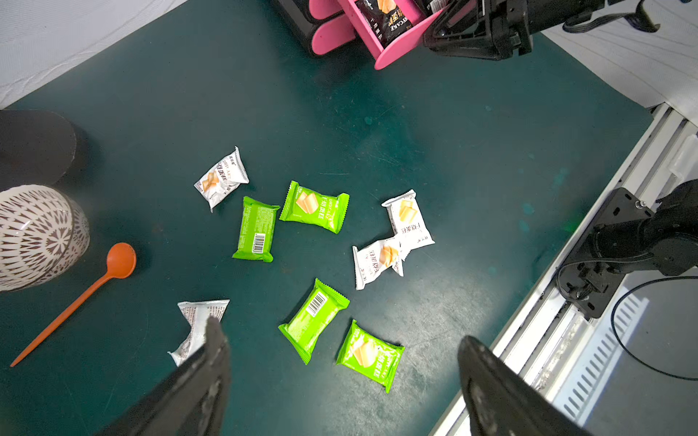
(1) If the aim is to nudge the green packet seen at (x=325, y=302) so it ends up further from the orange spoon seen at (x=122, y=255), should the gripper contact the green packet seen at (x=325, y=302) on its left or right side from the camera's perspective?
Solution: Left.
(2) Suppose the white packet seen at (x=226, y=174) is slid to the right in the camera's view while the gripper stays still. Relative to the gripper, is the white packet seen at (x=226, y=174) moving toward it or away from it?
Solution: Toward it.
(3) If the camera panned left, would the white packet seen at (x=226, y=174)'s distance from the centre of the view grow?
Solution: No.
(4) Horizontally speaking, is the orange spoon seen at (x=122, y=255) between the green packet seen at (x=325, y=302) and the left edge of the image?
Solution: Yes.
